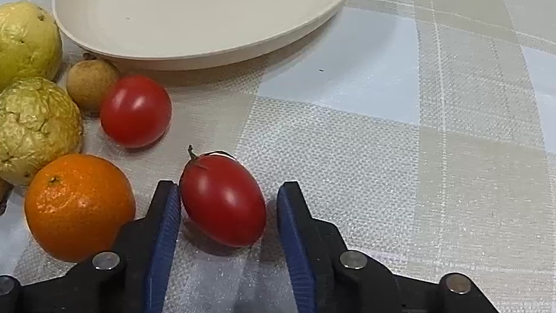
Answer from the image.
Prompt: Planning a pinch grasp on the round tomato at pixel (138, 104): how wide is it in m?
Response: 0.029

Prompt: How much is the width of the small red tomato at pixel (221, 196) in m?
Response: 0.030

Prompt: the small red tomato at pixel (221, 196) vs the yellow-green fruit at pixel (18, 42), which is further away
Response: yellow-green fruit

